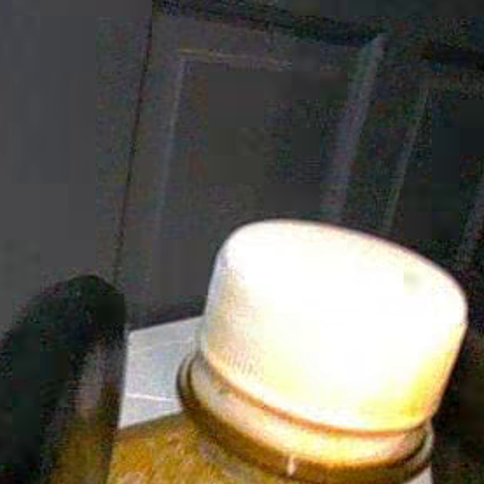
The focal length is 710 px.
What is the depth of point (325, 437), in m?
0.07
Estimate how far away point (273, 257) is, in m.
0.08
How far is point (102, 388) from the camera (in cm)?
8.1
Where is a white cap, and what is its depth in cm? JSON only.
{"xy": [334, 317], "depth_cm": 7.0}
